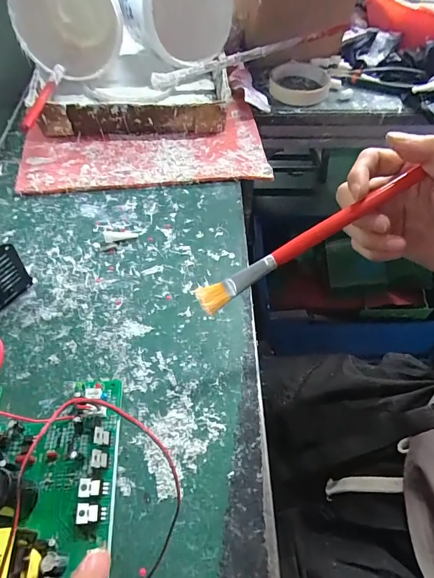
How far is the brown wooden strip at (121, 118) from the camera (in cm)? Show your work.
Edge pixels: (38, 119), (225, 119)
True size ≈ 22.1 cm
Size in pixels = 225 - 38 = 187 px
Focal length ≈ 360 px
Depth = focal length · true size / size in pixels = 360 · 22.1 / 187 = 42.5 cm
